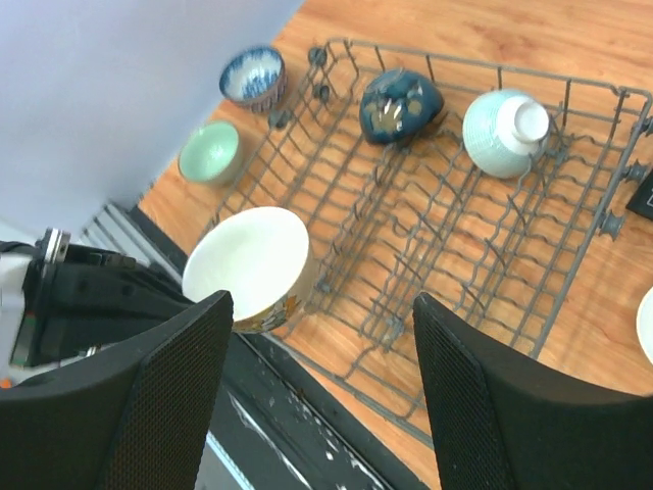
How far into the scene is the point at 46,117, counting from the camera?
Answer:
28 inches
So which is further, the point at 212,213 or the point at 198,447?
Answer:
the point at 212,213
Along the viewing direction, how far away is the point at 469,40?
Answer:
27 inches
